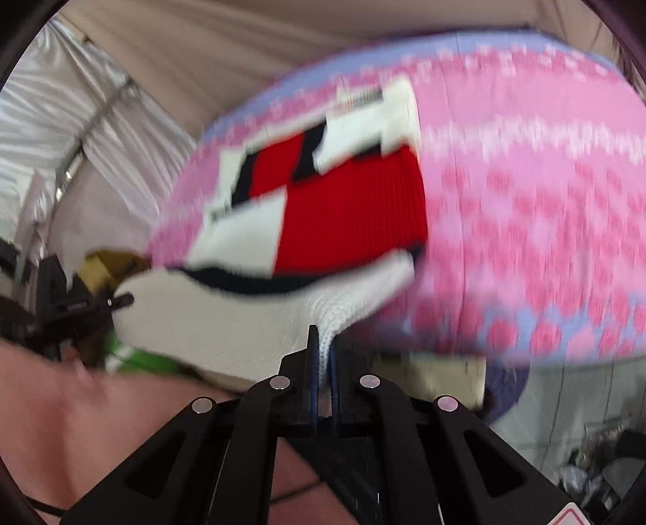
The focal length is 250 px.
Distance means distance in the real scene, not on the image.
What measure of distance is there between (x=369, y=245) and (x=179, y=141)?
36.28 inches

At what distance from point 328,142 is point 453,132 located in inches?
8.10

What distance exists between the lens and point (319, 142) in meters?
0.396

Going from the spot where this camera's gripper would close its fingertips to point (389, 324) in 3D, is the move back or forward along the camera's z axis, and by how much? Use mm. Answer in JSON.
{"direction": "forward", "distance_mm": 123}

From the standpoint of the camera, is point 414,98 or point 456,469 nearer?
point 456,469

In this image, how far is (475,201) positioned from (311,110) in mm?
427

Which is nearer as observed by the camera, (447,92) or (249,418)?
(249,418)

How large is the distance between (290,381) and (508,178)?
0.317 m

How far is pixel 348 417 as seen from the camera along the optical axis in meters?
0.067

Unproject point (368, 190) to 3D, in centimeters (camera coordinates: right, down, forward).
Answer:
(5.6, -10.6, 31.0)

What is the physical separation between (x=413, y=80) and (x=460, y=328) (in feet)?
1.503

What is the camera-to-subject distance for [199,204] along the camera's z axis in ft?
1.889

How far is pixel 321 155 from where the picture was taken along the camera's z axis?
1.243ft

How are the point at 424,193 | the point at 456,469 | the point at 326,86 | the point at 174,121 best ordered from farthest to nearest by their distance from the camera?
the point at 174,121 > the point at 326,86 > the point at 424,193 > the point at 456,469

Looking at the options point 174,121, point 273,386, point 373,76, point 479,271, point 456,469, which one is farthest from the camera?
point 174,121

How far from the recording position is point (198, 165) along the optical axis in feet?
2.421

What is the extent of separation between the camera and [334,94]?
472mm

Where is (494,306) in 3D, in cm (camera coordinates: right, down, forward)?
(16.5, 3.4, 20.2)

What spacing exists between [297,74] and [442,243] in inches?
30.39

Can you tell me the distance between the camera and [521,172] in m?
0.219

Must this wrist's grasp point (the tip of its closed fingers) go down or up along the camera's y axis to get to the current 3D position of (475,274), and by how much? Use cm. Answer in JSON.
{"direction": "up", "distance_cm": 3.4}

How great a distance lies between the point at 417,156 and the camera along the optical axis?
308 mm

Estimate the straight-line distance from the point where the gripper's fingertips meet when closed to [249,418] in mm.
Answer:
73

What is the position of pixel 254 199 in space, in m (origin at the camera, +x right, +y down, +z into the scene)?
(-0.126, -0.131, 0.426)

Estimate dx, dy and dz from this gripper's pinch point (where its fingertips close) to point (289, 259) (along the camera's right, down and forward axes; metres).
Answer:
(-0.049, -0.054, 0.204)

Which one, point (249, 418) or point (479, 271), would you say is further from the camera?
point (479, 271)

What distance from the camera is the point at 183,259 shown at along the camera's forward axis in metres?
0.511
